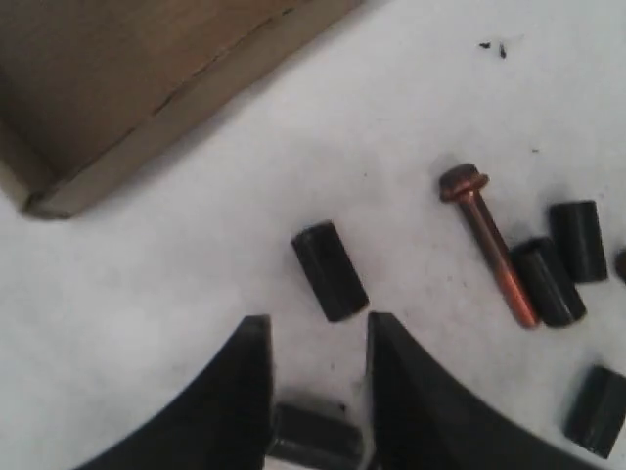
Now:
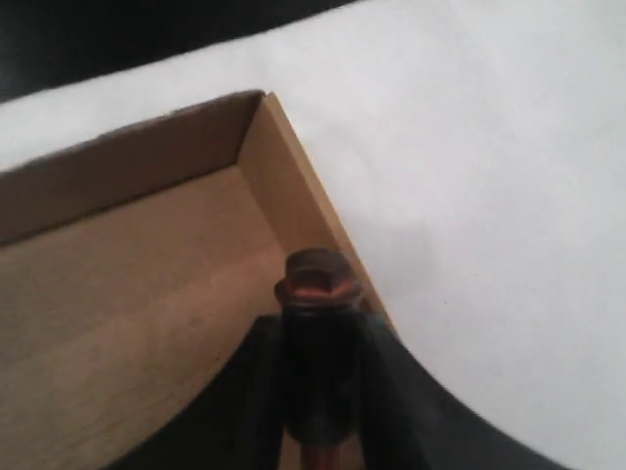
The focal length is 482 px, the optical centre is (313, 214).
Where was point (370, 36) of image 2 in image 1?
out of view
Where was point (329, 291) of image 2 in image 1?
moved
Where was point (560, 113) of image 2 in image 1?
out of view
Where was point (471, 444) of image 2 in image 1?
on the gripper
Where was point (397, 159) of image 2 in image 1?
out of view
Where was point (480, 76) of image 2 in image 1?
out of view
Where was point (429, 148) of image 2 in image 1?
out of view
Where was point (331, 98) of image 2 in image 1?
out of view
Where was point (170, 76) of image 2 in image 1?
out of view
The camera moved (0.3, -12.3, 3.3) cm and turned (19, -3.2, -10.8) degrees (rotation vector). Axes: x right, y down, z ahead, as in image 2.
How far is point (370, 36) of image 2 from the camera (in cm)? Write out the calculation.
Match in image 1: out of view, so can't triangulate
Estimated depth: about 25.6 cm
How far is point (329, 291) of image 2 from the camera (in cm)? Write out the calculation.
Match in image 1: it moved, so can't triangulate
Estimated depth: about 10.3 cm
